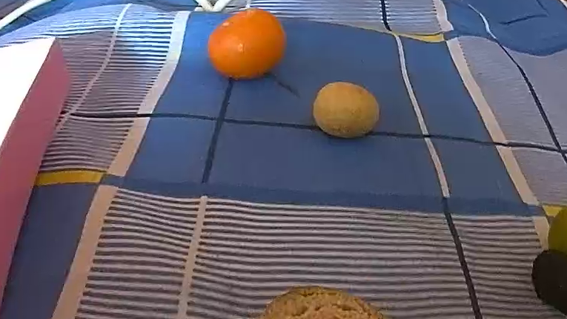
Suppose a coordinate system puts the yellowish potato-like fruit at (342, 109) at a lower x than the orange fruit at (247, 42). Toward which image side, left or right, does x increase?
left
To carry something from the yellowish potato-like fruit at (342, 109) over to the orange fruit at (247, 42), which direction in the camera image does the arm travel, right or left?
left
